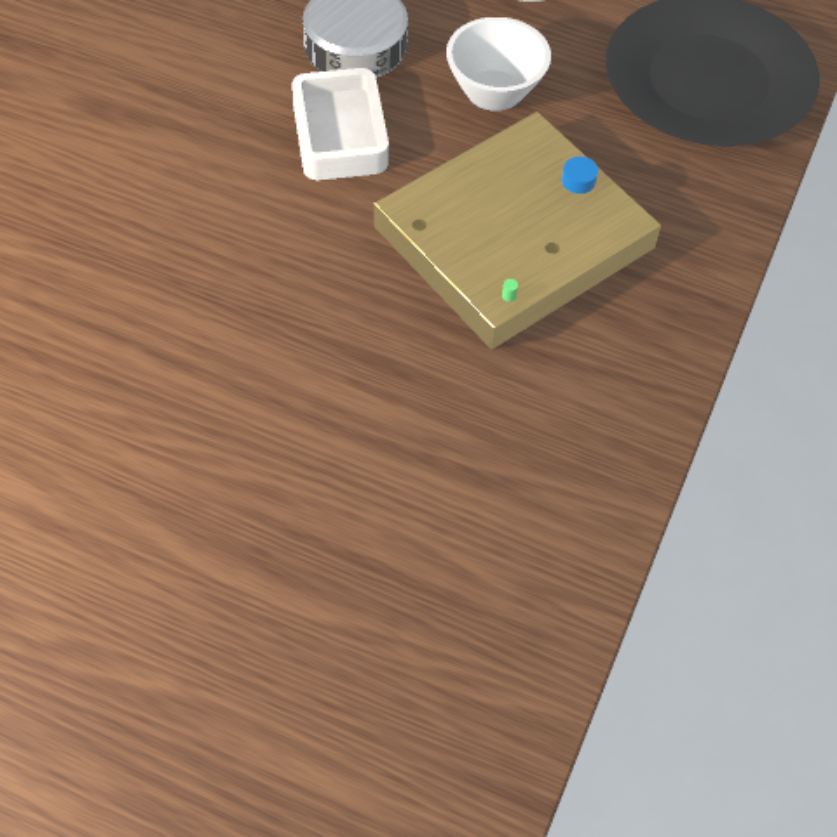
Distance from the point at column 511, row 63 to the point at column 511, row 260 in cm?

21.7

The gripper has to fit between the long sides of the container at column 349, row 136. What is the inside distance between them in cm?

5.2

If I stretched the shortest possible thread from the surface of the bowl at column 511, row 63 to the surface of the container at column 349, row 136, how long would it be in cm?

5.8

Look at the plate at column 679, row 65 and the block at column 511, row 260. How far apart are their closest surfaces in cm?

6.8

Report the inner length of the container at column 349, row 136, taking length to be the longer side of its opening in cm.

7.8

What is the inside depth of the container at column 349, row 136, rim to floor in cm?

1.6

